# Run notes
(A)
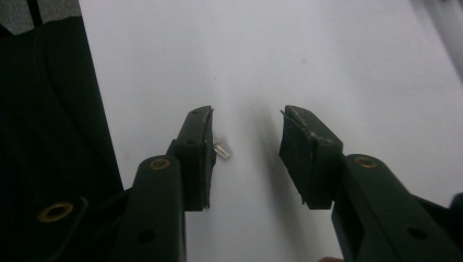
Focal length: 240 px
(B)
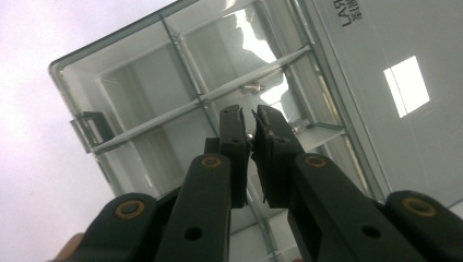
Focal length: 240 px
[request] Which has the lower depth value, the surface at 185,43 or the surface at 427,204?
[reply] the surface at 427,204
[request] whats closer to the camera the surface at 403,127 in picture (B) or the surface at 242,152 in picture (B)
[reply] the surface at 242,152 in picture (B)
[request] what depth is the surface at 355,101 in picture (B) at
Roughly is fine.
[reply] 161 mm
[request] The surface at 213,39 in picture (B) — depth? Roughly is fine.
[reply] 159 mm
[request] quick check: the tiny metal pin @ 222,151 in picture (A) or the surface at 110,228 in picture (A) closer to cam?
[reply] the surface at 110,228 in picture (A)
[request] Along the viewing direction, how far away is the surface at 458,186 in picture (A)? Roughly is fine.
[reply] 114 mm
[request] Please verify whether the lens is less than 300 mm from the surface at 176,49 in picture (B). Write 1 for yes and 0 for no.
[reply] 1
